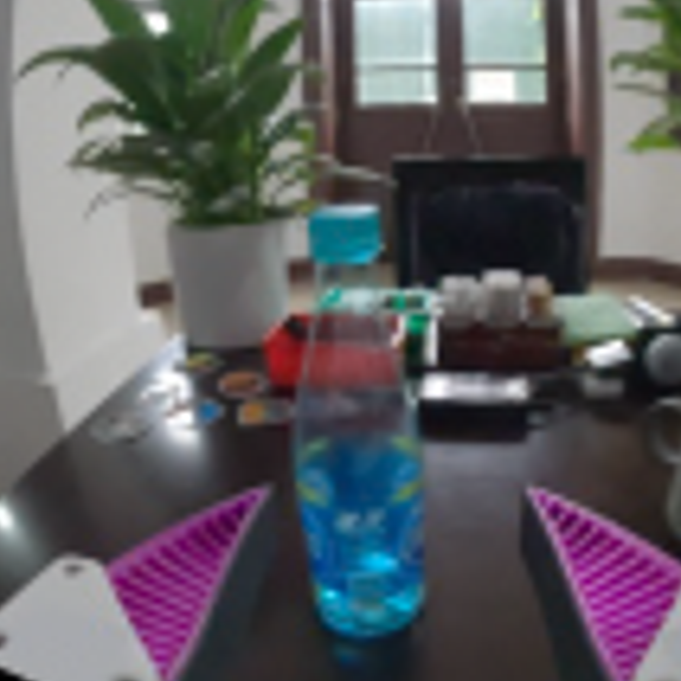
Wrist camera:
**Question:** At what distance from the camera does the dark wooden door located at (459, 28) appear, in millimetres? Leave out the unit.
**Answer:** 3244

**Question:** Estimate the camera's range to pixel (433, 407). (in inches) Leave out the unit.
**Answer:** 18.9

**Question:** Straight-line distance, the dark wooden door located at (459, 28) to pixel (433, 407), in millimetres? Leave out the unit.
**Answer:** 3543

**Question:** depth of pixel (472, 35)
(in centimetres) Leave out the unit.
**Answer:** 324.6

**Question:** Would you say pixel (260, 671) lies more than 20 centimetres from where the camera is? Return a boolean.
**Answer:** true

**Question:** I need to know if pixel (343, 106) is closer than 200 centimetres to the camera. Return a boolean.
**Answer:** false

